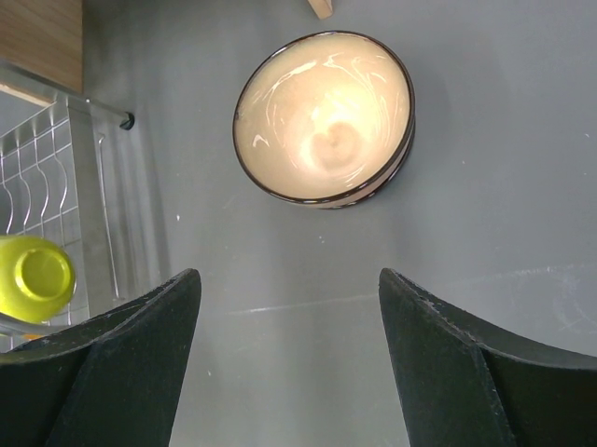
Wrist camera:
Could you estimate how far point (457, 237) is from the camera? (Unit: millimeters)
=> 300 millimeters
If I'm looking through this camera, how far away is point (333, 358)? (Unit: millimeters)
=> 334 millimeters
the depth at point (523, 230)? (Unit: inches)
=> 11.0 inches
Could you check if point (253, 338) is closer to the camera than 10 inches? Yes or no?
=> No
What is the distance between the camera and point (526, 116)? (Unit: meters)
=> 0.288 meters
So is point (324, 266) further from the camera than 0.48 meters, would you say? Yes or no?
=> No
